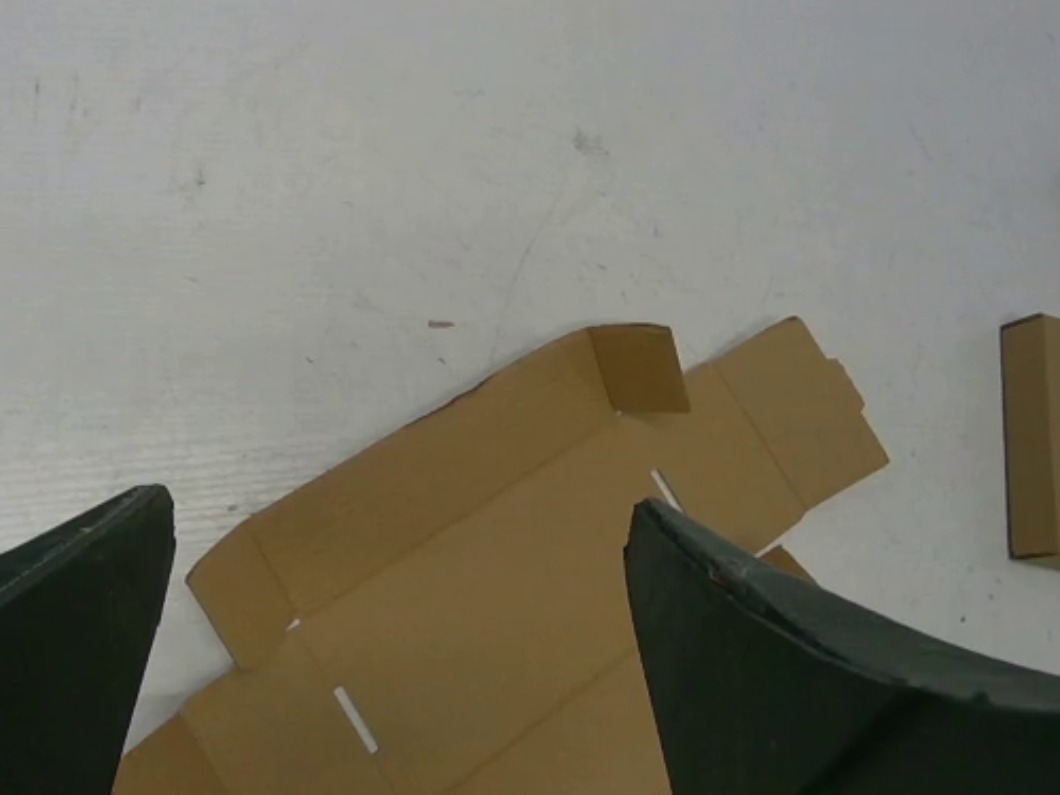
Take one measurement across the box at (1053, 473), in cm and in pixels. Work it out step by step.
Physical size ≈ 13.1 cm
Edge pixels: (1053, 319), (1053, 564)
Size in the image = 564 - 319 = 245 px
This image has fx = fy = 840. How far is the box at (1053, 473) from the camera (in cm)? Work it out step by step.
Depth = focal length * physical size / size in the image = 840 * 13.1 / 245 = 44.9 cm
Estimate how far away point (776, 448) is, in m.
0.406
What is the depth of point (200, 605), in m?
0.300
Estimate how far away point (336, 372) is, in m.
0.365
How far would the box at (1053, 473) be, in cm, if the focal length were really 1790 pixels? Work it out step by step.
Depth = focal length * physical size / size in the image = 1790 * 13.1 / 245 = 95.7 cm
